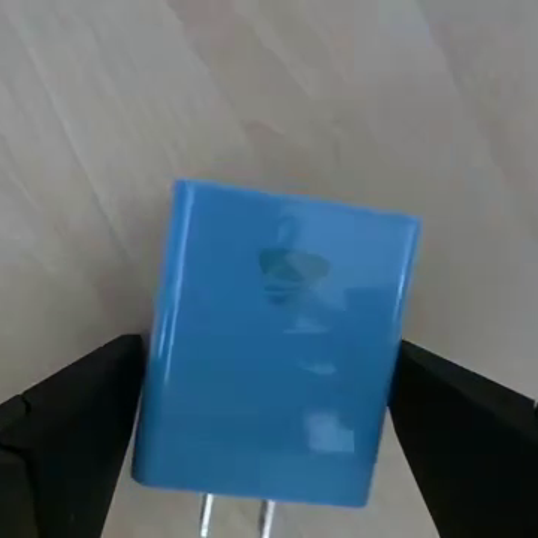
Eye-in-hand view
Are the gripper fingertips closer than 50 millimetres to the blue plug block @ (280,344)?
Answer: yes
